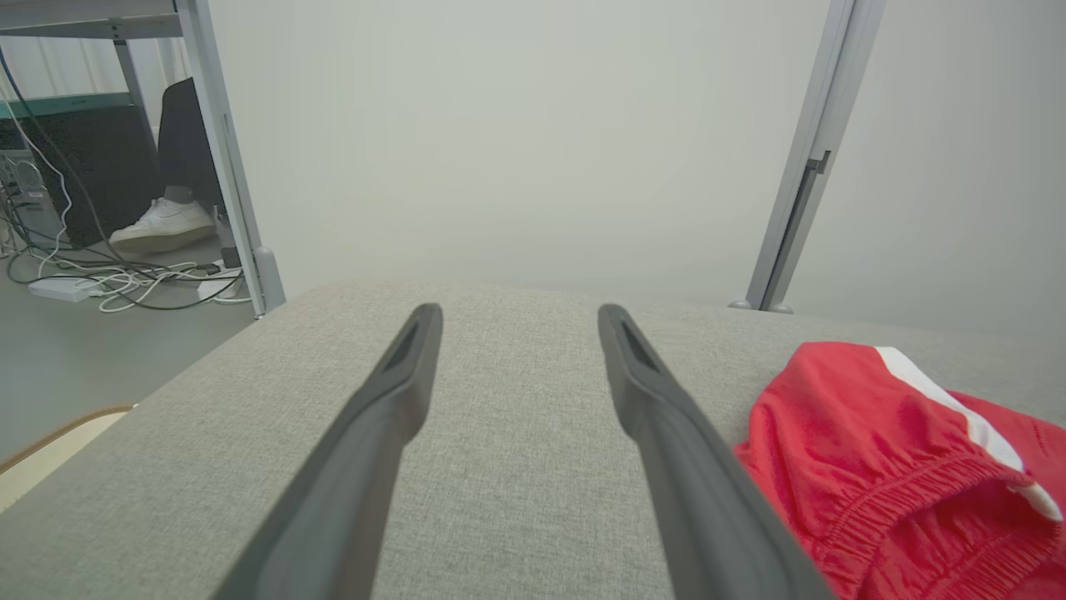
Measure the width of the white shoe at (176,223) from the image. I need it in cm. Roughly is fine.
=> My estimate is 16 centimetres.
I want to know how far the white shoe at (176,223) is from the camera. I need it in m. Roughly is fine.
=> That's 1.30 metres.
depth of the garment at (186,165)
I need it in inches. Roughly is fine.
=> Looks like 53 inches.
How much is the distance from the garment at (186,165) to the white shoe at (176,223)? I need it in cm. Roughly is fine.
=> It's about 22 centimetres.
